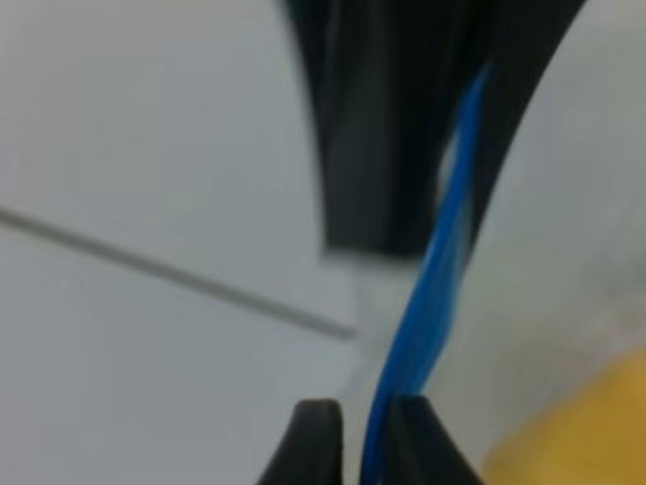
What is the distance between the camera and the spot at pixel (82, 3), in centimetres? around 49.1 cm
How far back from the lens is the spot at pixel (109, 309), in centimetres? around 49.2 cm
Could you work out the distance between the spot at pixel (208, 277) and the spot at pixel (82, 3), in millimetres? around 178 mm
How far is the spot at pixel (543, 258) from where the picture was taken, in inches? around 16.3 in
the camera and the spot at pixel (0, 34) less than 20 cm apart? no
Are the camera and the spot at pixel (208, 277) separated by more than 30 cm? yes
